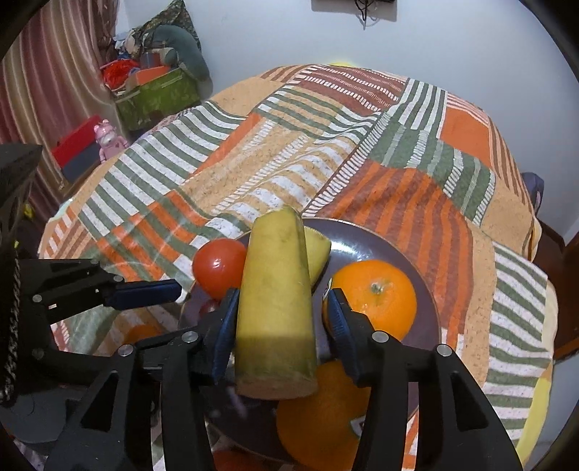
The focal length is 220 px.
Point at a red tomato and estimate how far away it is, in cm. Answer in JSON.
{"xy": [218, 263], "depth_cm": 14.3}
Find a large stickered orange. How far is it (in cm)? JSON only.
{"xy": [376, 290], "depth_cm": 12.0}
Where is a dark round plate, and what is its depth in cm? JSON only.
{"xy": [244, 419], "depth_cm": 11.1}
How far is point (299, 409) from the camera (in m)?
0.085
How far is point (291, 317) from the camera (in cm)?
9.2
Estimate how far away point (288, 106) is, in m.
0.323
